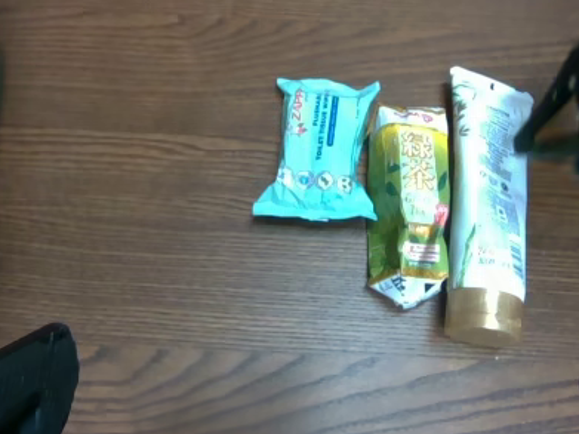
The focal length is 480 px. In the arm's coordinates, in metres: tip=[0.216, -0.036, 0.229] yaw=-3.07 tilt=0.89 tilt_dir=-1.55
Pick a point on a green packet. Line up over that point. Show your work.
Green packet: pixel (406, 178)
Where the gripper would land: (296, 386)
Gap right in the image ≈ 0.068 m
Gap up in the image ≈ 0.128 m
Image right, in the arm's axes = (cos(yaw), sin(yaw)) = (cos(-3.07), sin(-3.07)) = (-0.997, -0.072)
Image up, in the arm's axes = (-sin(yaw), cos(yaw)) = (0.072, -0.997)
Move = gap right * image right + gap up * image up = 0.068 * (-0.997, -0.072) + 0.128 * (0.072, -0.997) = (-0.059, -0.133) m
Target = tip + move = (0.216, -0.036) + (-0.059, -0.133) = (0.157, -0.169) m
Length of the move = sqrt((-0.059)^2 + (-0.133)^2) = 0.145 m
Lined up to begin with (within 0.02 m)? 0.145 >= 0.02, so no
